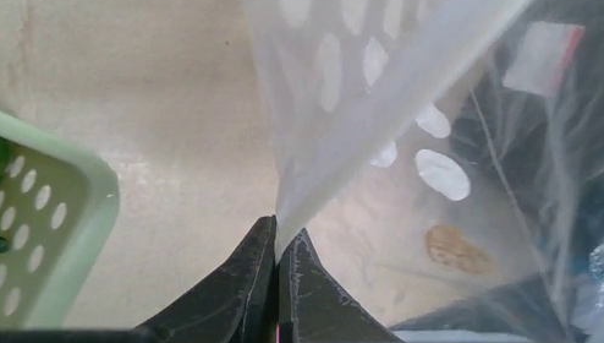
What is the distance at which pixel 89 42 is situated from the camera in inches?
8.62

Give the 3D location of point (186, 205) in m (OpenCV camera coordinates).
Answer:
(-0.059, 0.017, 0.274)

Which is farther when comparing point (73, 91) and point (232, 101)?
point (232, 101)

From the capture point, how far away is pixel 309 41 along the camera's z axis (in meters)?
0.282

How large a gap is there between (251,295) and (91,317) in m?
0.201

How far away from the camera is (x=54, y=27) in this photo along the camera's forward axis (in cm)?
20.9

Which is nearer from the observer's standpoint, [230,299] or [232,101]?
[230,299]

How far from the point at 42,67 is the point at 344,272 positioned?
0.226 m

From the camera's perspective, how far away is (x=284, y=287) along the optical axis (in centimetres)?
9.5

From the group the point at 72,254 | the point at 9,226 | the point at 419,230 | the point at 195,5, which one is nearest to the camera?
the point at 72,254

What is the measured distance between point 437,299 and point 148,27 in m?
0.278

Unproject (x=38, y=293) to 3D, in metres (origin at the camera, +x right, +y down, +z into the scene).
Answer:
(-0.077, 0.035, 0.157)

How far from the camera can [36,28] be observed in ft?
0.673

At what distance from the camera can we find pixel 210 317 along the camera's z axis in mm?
80

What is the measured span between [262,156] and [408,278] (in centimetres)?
15.7

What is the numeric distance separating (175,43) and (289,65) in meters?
0.065

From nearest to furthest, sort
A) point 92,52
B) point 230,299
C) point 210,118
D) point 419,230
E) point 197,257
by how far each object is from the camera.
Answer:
1. point 230,299
2. point 92,52
3. point 210,118
4. point 197,257
5. point 419,230

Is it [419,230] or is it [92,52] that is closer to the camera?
[92,52]

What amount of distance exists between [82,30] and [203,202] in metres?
0.106

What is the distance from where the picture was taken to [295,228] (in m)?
0.132

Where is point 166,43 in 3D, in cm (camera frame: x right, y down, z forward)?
(-6.2, -5.9, 23.9)

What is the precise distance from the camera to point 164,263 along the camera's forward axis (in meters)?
0.277

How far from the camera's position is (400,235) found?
14.33 inches
